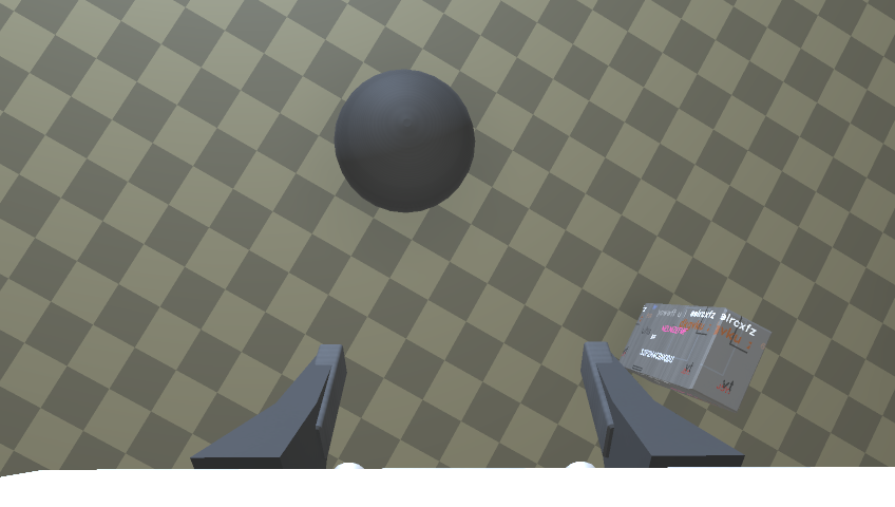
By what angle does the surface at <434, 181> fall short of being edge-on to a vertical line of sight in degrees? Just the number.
39
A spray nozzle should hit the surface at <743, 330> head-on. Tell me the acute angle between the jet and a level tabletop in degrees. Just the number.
90
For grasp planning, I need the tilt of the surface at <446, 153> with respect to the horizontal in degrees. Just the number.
38
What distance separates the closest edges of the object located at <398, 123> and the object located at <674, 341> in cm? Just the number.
12.1
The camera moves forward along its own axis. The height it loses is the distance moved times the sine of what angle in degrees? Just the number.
83
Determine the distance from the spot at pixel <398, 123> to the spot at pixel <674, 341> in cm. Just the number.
16.0
